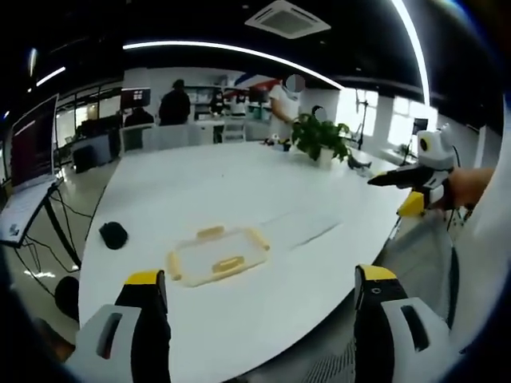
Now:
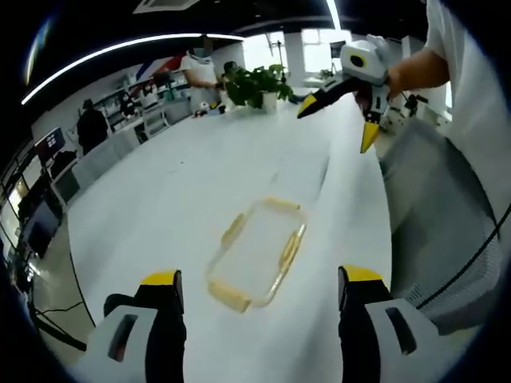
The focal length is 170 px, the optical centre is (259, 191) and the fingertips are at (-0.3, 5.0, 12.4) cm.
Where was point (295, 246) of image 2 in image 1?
[238, 268]
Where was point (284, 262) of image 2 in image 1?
[219, 270]
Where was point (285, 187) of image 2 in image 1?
[275, 229]
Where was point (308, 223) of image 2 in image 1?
[265, 263]
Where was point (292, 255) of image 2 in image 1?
[231, 272]
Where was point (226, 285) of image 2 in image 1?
[177, 258]
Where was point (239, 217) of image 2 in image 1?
[219, 228]
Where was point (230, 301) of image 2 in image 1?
[172, 268]
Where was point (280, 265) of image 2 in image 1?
[214, 270]
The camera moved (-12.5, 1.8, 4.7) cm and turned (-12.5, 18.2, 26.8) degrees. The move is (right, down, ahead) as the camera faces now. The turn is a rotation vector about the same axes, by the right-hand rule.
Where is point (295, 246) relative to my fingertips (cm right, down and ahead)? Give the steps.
Same point in image 1: (238, 268)
Lens distortion: small
Without the rotation = (238, 268) rotated by (12.5, -18.2, -26.8) degrees = (214, 244)
Disparity in x = 214 − 295 = -81 px
Pixels from centre = 214 − 259 = -45 px
Depth = (focal length × move right − pixels from centre × move ahead) / disparity = (170 × (-12.5) − (-45) × 4.7) / (-81) = (-2125 − (-211.5)) / (-81) = -1913.5 / (-81) = 23.6 cm
Right of the camera ≈ 5.3 cm
Down from the camera ≈ 8.0 cm
From the fingertips = (right, down, depth) − fingertips = (5.3, 8.0, 23.6) − (-0.3, 5.0, 12.4) = (5.6, 3.0, 11.2) cm
Would closing now pinch that exact spot? no
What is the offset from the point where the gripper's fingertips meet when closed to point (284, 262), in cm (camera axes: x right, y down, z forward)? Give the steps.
Same point in image 1: (219, 270)
Lens distortion: small
Without the rotation = (219, 270) rotated by (12.5, -18.2, -26.8) degrees = (198, 256)
Disparity in x = 198 − 284 = -86 px
Pixels from centre = 198 − 259 = -61 px
Depth = (focal length × move right − pixels from centre × move ahead) / disparity = (170 × (-12.5) − (-61) × 4.7) / (-86) = (-2125 − (-286.7)) / (-86) = -1838.3 / (-86) = 21.4 cm
Right of the camera ≈ 3.4 cm
Down from the camera ≈ 9.5 cm
From the fingertips = (right, down, depth) − fingertips = (3.4, 9.5, 21.4) − (-0.3, 5.0, 12.4) = (3.7, 4.5, 9.0) cm
Would closing now pinch that exact spot? no
